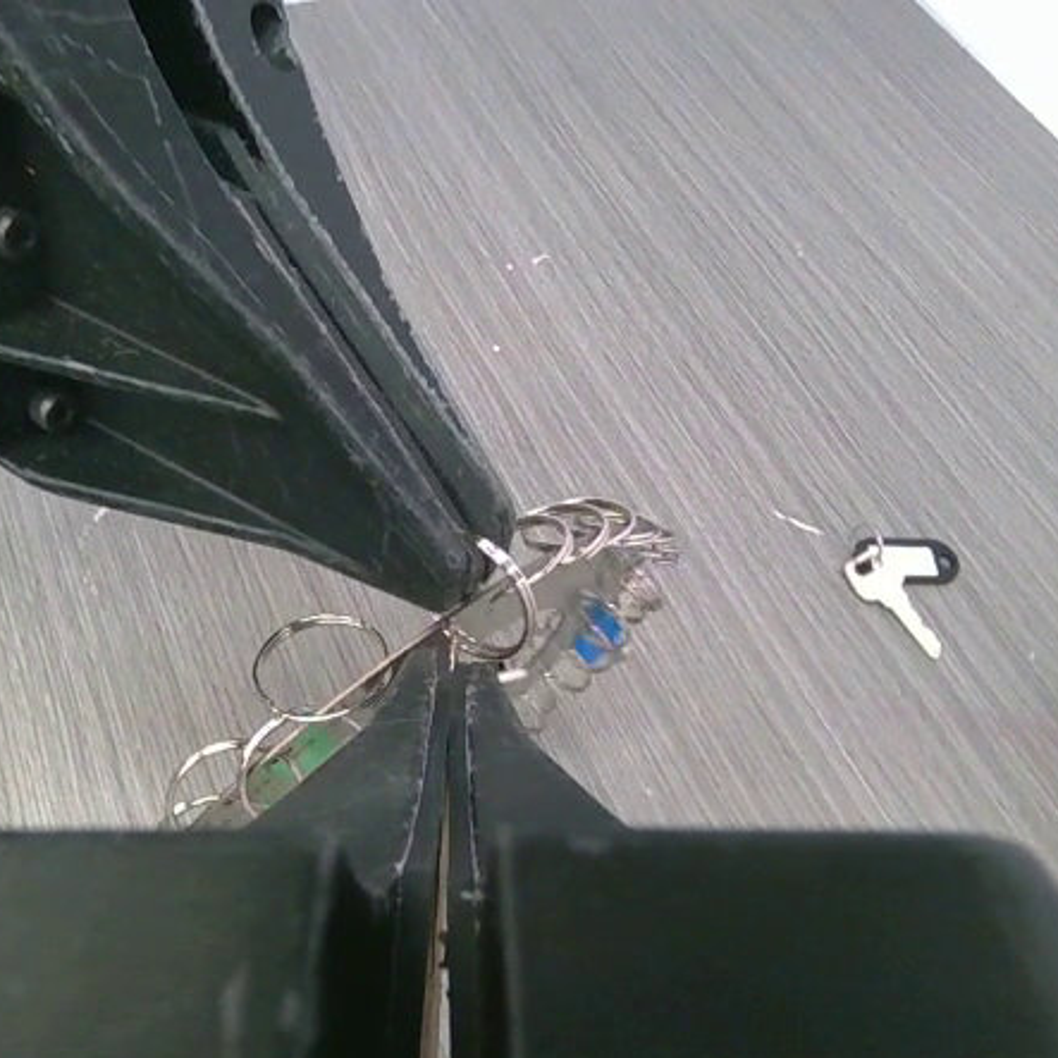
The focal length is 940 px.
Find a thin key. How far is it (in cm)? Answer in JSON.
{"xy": [877, 583], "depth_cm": 39.7}
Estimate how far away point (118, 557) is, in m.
0.37
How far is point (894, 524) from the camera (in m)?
0.42
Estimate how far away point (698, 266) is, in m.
0.48
